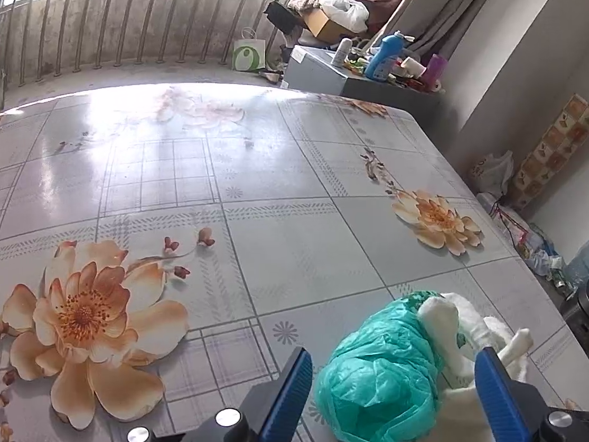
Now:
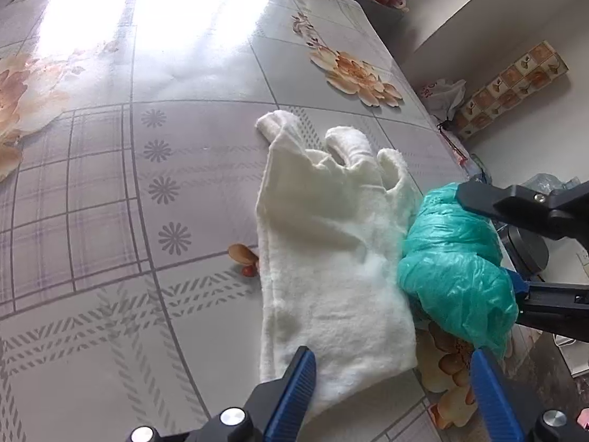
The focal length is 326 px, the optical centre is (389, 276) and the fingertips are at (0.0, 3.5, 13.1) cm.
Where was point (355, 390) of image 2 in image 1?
out of view
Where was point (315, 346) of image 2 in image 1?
out of view
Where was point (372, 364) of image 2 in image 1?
out of view
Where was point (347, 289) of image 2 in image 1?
out of view
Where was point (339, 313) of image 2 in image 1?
out of view
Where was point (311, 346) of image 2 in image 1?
out of view
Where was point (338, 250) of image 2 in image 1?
[478, 430]
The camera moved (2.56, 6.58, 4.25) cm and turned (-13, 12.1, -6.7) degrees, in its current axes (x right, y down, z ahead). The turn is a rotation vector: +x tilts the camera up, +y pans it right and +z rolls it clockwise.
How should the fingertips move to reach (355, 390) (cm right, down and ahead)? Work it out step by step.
Same point in image 1: out of view, so can't triangulate
Depth by eye ~ 13.0 cm
Right of the camera ~ -1.5 cm
Down from the camera ~ 4.8 cm
From the fingertips = (right, down, depth) - fingertips = (-1.5, 4.8, 13.0) - (0.0, 3.5, 13.1) = (-1.5, 1.3, -0.1) cm
Would the fingertips close on that exact spot? maybe
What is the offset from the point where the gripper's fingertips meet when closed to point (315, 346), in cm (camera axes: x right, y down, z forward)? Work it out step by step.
Same point in image 1: out of view, so can't triangulate
Depth by eye ~ 12.8 cm
Right of the camera = (x - centre x) * depth / focal length = (315 - 389) * 12.8 / 326 = -2.9 cm
Down from the camera = (y - centre y) * depth / focal length = (346 - 276) * 12.8 / 326 = 2.7 cm
From the fingertips = (right, down, depth) - fingertips = (-2.9, 2.7, 12.8) - (0.0, 3.5, 13.1) = (-2.9, -0.8, -0.3) cm
Would the fingertips close on that exact spot? maybe
